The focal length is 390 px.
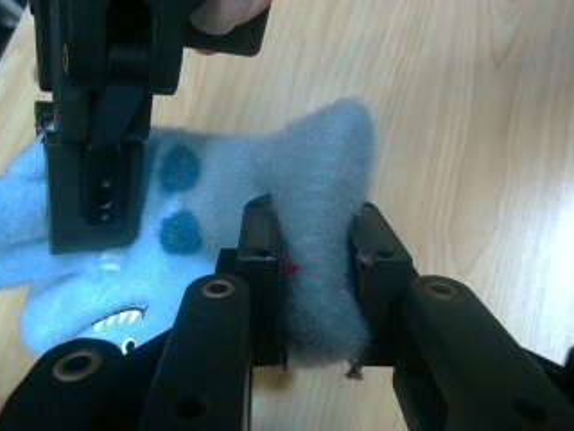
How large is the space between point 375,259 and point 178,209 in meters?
0.054

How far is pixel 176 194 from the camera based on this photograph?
4.19 inches

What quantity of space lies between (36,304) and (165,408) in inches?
2.99

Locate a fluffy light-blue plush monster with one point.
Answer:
(286,169)

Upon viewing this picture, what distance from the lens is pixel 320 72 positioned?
272 millimetres

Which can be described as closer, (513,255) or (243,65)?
(513,255)

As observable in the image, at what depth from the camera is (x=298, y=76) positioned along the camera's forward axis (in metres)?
0.277

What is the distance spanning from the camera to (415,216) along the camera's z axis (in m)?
0.222

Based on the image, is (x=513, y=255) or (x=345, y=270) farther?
(x=513, y=255)

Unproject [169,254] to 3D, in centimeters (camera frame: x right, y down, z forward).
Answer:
(-3.0, 1.0, 9.6)

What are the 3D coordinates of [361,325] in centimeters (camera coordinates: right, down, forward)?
(1.5, 2.2, 7.7)

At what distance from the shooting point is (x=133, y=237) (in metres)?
0.099

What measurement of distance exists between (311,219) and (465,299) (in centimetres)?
3.4

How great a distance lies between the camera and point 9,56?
0.405 meters

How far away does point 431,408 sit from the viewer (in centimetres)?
6.4

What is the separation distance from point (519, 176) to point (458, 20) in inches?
4.42

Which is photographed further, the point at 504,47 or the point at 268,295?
the point at 504,47

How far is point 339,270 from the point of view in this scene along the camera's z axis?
3.27 inches
